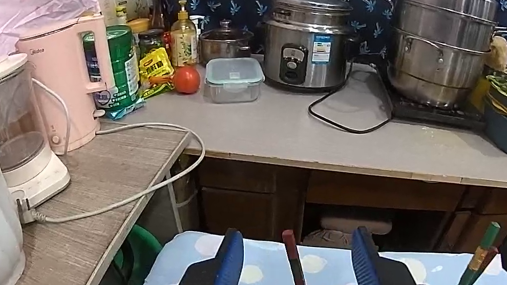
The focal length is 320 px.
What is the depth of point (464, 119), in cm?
75.1
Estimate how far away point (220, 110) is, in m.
0.74
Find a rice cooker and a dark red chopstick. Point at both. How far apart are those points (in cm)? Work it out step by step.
Rice cooker: at (308, 26), depth ≈ 76.1 cm
Dark red chopstick: at (288, 237), depth ≈ 20.4 cm
Gap across the image ≈ 37.9 cm
Depth gap = 76.1 − 20.4 = 55.7 cm
Distance = √(gap across the image² + depth gap²) = √(37.9² + 55.7²) = 67.4 cm
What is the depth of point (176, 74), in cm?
80.0
